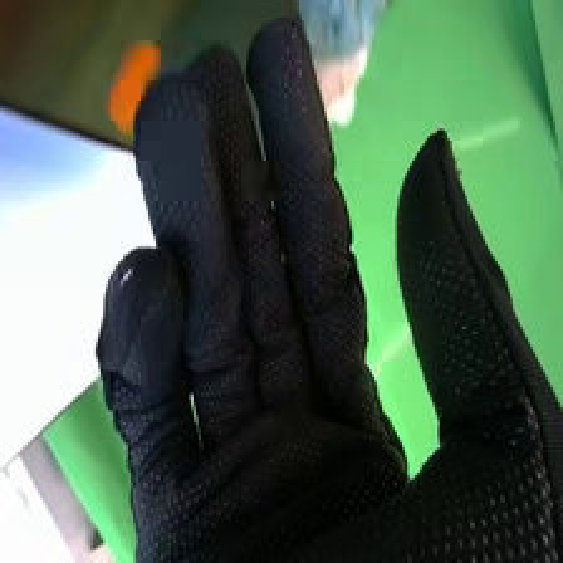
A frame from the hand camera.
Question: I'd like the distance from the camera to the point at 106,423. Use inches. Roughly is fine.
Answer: approx. 34 inches

